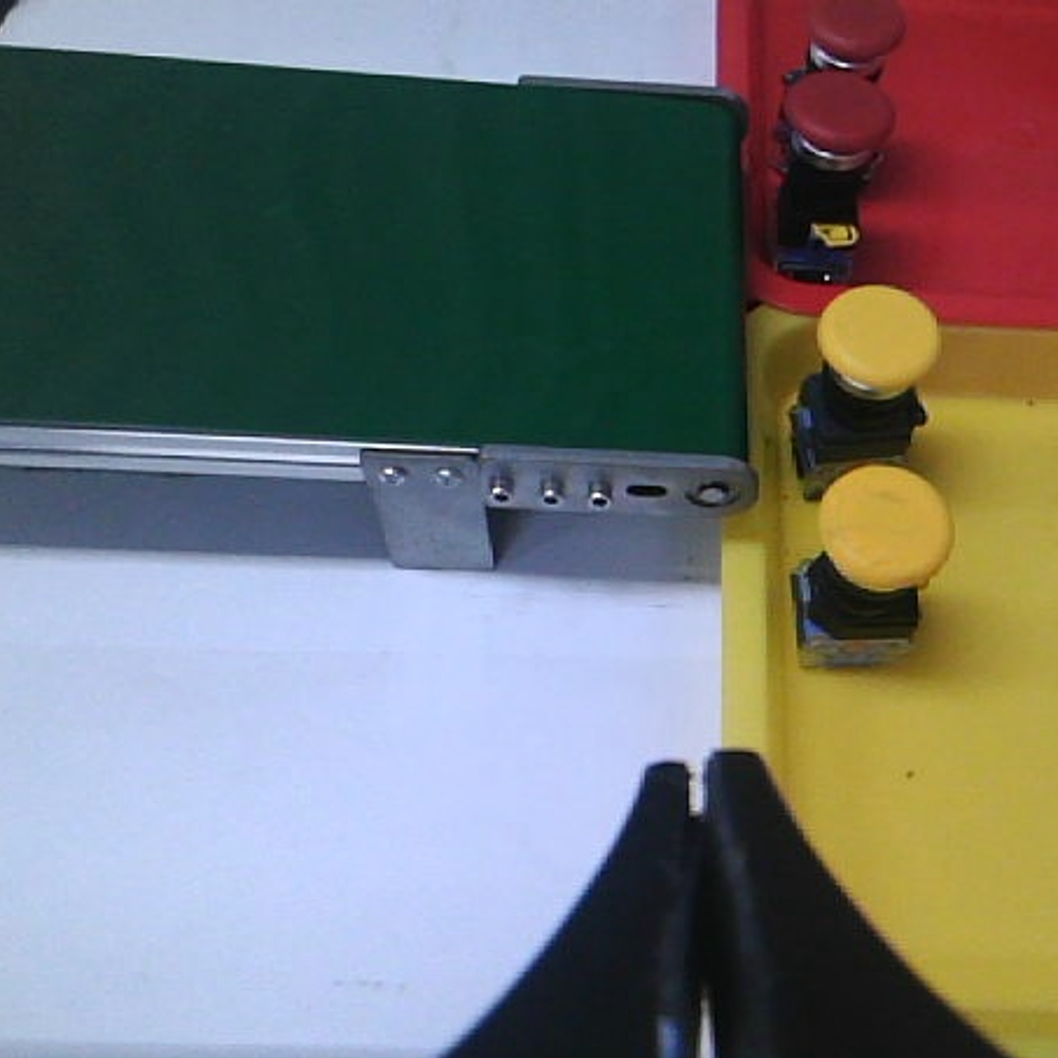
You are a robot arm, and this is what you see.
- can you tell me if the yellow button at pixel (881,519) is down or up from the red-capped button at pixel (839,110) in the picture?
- Down.
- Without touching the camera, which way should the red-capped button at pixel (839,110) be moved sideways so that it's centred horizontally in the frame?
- Left.
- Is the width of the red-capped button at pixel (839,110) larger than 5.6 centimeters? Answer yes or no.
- No.
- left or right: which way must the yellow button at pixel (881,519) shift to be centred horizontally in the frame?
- Left.
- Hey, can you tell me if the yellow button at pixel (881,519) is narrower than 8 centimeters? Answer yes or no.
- Yes.
